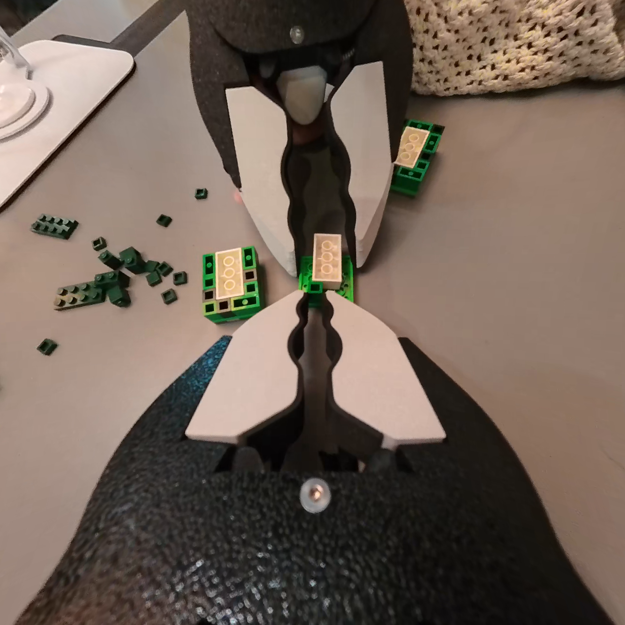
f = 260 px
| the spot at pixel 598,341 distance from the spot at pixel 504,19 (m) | 0.213 |
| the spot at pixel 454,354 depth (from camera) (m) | 0.141 |
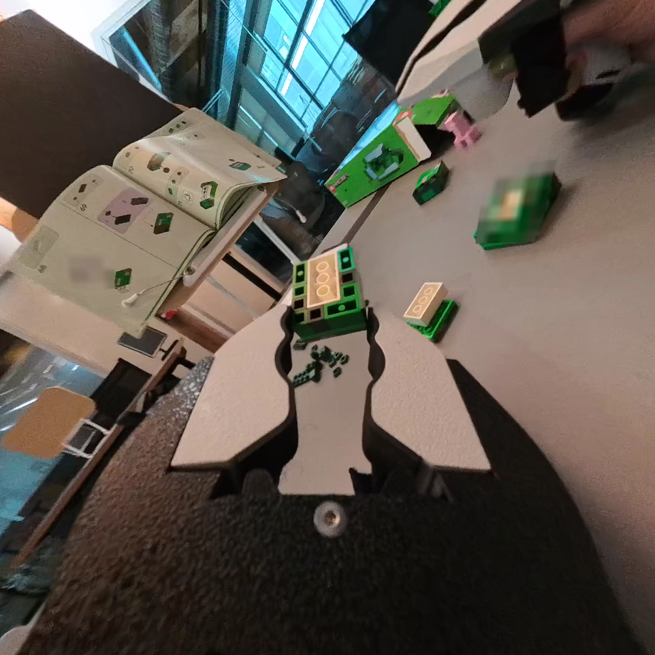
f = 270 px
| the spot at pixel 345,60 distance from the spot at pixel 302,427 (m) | 5.817 |
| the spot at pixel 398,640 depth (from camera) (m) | 0.037 |
